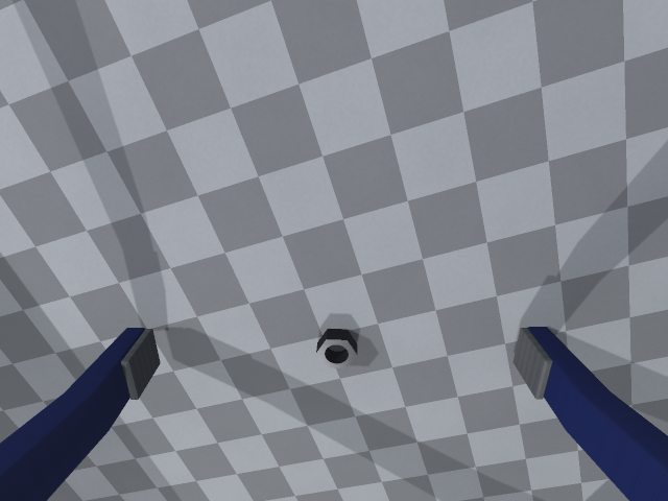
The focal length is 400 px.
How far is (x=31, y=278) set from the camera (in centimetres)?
10.8

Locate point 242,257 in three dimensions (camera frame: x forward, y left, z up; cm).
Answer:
(10.2, 2.3, -0.2)

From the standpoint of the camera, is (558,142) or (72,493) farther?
(72,493)

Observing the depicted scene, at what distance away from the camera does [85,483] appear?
0.145 meters

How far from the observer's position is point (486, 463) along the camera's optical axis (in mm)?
130

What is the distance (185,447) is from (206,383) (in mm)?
31

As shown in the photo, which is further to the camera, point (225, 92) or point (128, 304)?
point (128, 304)

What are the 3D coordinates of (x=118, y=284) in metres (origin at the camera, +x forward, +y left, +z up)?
(0.107, 0.058, -0.009)

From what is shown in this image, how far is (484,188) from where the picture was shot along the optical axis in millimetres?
91

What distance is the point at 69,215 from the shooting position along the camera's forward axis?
0.100 meters

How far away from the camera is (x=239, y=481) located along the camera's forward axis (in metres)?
0.140

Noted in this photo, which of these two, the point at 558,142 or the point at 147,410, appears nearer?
the point at 558,142

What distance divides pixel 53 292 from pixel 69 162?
0.128 feet

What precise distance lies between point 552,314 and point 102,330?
12.4 cm

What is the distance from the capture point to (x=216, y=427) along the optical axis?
0.129 meters

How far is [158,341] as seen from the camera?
0.115 m

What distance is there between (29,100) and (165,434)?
10.4cm
